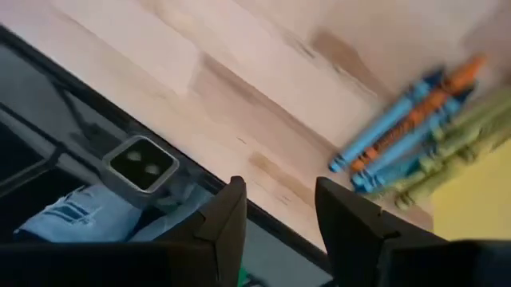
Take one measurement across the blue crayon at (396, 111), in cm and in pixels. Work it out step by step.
True span ≈ 9.3 cm
Opposite edges: (332, 171), (443, 69)
Span in pixels = √((443 - 332)² + (171 - 69)²) = 151 px
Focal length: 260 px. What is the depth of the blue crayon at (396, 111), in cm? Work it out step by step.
Depth = focal length · true span / span in pixels = 260 · 9.3 / 151 = 16.0 cm
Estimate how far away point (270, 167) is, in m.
0.21
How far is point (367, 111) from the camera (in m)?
0.17
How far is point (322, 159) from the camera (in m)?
0.19
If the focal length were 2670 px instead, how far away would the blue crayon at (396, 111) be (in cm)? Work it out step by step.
Depth = focal length · true span / span in pixels = 2670 · 9.3 / 151 = 164.4 cm
